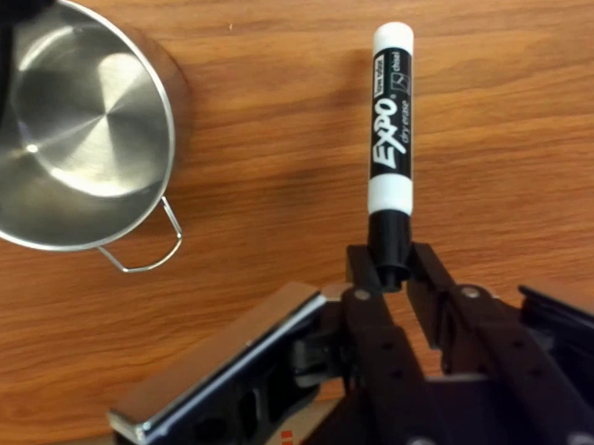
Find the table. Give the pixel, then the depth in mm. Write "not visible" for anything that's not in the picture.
column 508, row 167, 275 mm
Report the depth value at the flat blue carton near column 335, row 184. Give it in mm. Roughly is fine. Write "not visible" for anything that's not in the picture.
not visible
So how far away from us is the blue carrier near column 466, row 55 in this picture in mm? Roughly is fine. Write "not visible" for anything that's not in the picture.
not visible
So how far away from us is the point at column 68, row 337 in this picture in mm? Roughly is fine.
293
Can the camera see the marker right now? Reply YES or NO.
YES
